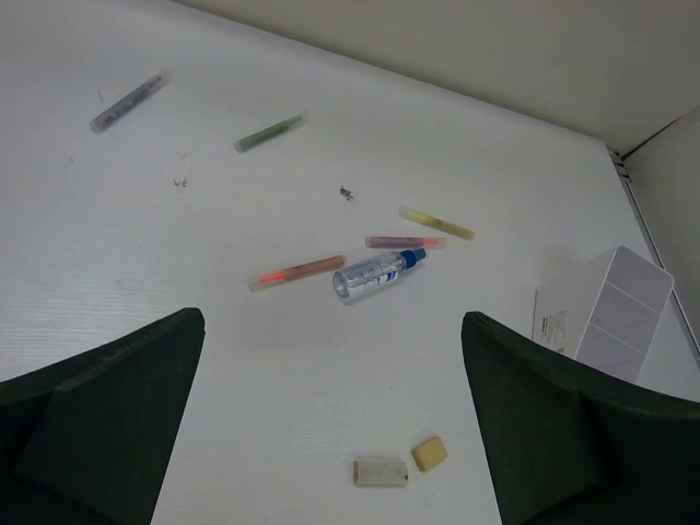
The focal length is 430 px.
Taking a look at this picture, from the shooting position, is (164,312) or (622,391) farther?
(164,312)

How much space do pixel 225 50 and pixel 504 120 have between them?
48.7 centimetres

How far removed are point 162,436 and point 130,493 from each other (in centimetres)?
1.8

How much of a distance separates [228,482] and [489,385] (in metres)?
0.314

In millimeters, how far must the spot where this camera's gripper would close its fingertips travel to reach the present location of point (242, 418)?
278

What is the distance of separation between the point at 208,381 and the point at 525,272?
0.459 meters

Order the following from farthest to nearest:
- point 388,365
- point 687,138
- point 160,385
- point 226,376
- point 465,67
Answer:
point 687,138
point 465,67
point 388,365
point 226,376
point 160,385

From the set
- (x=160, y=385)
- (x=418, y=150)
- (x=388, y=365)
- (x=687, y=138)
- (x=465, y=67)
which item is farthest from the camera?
(x=687, y=138)

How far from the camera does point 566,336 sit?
1.679 feet

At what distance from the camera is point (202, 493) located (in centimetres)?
34.8

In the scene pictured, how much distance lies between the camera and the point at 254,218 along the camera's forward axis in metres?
0.476

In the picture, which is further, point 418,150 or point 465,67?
point 465,67

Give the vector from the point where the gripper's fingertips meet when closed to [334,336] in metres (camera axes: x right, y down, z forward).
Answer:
(-0.006, 0.054, 0.306)

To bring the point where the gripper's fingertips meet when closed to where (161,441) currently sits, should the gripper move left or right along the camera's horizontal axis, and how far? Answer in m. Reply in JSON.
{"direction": "left", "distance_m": 0.045}

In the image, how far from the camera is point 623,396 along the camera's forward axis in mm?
74

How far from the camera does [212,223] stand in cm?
45.3

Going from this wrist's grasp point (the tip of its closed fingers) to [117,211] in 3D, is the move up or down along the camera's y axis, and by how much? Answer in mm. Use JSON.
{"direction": "up", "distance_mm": 74}

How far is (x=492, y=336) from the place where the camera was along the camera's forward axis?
0.118 meters

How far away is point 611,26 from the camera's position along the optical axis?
640 mm

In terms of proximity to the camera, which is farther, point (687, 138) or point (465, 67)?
point (687, 138)

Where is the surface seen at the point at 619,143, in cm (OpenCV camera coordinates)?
(58.6, -26.9, 90.3)

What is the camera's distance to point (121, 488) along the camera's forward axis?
0.097 meters

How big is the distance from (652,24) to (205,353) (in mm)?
785

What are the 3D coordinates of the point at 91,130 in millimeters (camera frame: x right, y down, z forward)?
(-265, -145, 441)

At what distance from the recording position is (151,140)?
0.464 m

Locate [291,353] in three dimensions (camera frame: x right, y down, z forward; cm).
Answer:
(-5.4, 8.4, 42.9)

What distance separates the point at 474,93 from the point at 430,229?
0.325 metres
